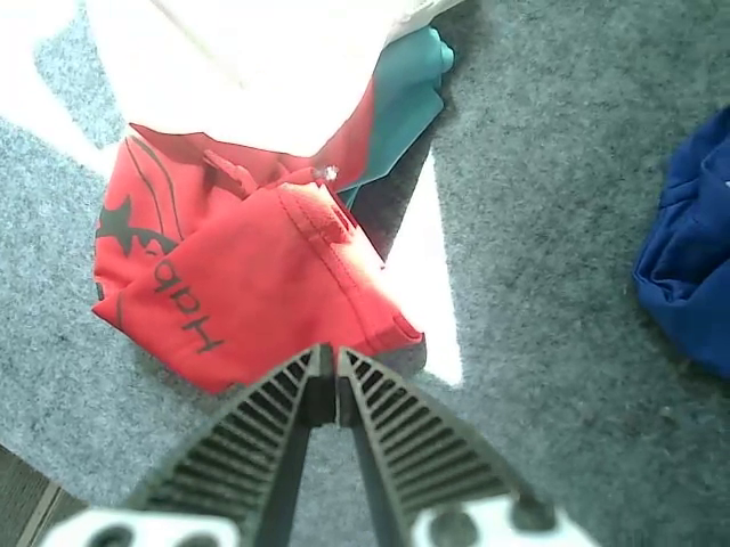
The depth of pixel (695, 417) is 26 centimeters.
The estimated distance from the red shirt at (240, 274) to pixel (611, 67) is 22 centimeters.
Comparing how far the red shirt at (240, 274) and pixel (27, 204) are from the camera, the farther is pixel (27, 204).
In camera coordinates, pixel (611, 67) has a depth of 27 centimeters.
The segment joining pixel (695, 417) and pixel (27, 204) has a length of 39 centimeters.
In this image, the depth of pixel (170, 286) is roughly 24 centimeters.
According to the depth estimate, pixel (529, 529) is 7 centimeters from the camera.
